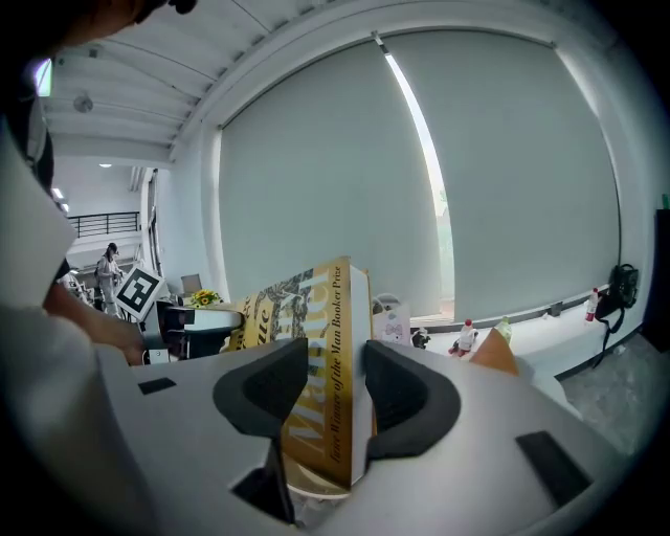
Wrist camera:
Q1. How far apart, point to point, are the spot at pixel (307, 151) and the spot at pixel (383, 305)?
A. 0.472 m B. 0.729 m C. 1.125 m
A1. C. 1.125 m

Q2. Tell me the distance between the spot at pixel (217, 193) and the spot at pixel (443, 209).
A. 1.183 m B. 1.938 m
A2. B. 1.938 m

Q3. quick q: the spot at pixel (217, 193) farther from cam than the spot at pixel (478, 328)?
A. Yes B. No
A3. A. Yes

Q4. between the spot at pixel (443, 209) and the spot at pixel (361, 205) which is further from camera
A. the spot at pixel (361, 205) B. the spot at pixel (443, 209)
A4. A. the spot at pixel (361, 205)

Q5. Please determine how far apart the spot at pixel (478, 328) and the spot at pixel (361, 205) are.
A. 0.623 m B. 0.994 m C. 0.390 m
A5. B. 0.994 m

